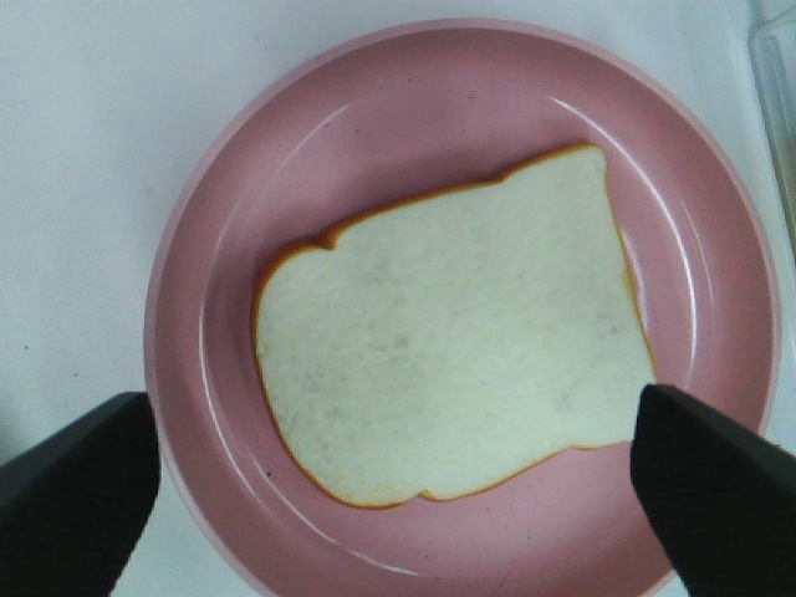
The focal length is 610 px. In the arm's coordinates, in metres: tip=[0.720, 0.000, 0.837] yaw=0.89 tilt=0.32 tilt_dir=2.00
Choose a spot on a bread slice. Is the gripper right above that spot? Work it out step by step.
Bread slice: at (460, 342)
Spot straight below the gripper: (355, 350)
Gap right in the image ≈ 0.034 m
Gap up in the image ≈ 0.002 m
Image right, in the arm's axes = (cos(yaw), sin(yaw)) = (cos(0.89), sin(0.89)) = (0.629, 0.777)
Image up, in the arm's axes = (-sin(yaw), cos(yaw)) = (-0.777, 0.629)
Move = gap right × image right + gap up × image up = 0.034 × (0.629, 0.777) + 0.002 × (-0.777, 0.629) = (0.020, 0.028) m
Goal = tip + move = (0.720, 0.000) + (0.020, 0.028) = (0.740, 0.028) m
Length of the move = √(0.020² + 0.028²) = 0.034 m
Lined up (within 0.02 m)? 0.034 ≥ 0.02, so no
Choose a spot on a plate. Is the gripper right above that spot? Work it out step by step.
Plate: at (416, 108)
Spot straight below the gripper: (355, 350)
Gap right in the image ≈ 0.022 m
Gap up in the image ≈ 0.081 m
Image right, in the arm's axes = (cos(yaw), sin(yaw)) = (cos(0.89), sin(0.89)) = (0.629, 0.777)
Image up, in the arm's axes = (-sin(yaw), cos(yaw)) = (-0.777, 0.629)
Move = gap right × image right + gap up × image up = 0.022 × (0.629, 0.777) + 0.081 × (-0.777, 0.629) = (-0.049, 0.068) m
Goal = tip + move = (0.720, 0.000) + (-0.049, 0.068) = (0.671, 0.068) m
Length of the move = √((-0.049)² + 0.068²) = 0.084 m
Lined up (within 0.02 m)? 0.084 ≥ 0.02, so no
